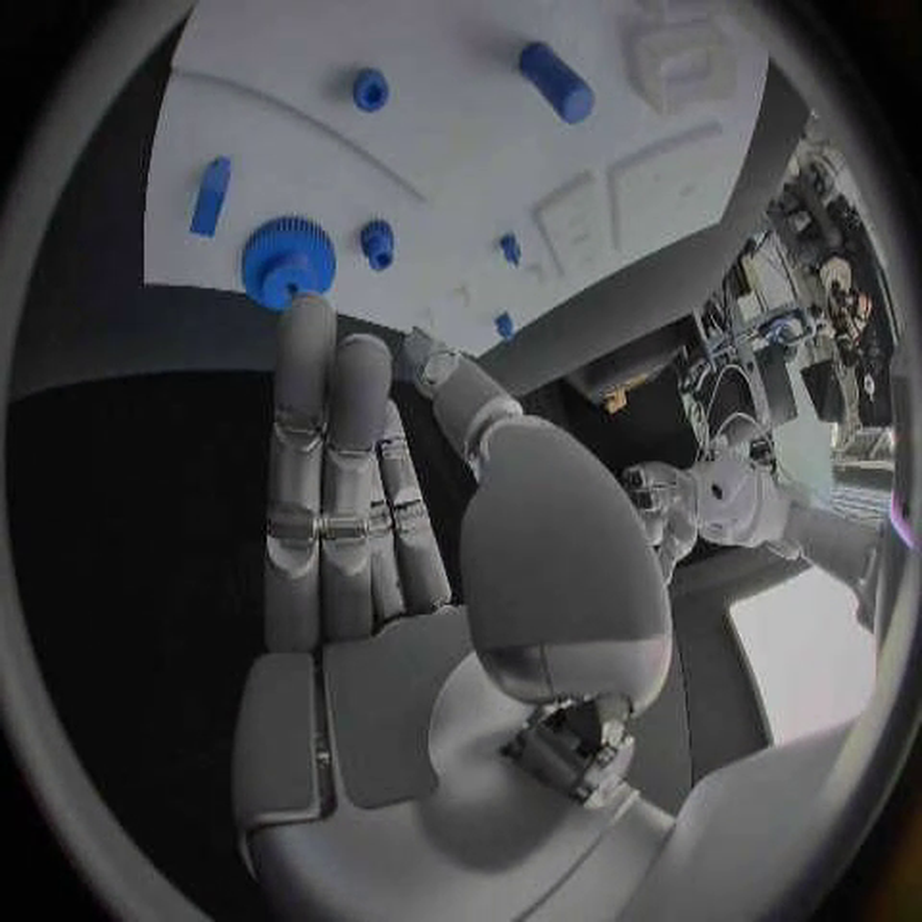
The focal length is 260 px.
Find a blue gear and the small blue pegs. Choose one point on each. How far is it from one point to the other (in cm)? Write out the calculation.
Blue gear: pixel (285, 260), depth ≈ 11.0 cm
Small blue pegs: pixel (377, 244), depth ≈ 12.8 cm
Gap across the image ≈ 5.1 cm
Depth gap = 12.8 - 11.0 = 1.8 cm
Straight-line distance = sqrt(gap across the image^2 + depth gap^2) = sqrt(5.1^2 + 1.8^2) = 5.4 cm
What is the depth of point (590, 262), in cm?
22.0
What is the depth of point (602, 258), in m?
0.218
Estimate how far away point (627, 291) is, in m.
0.311
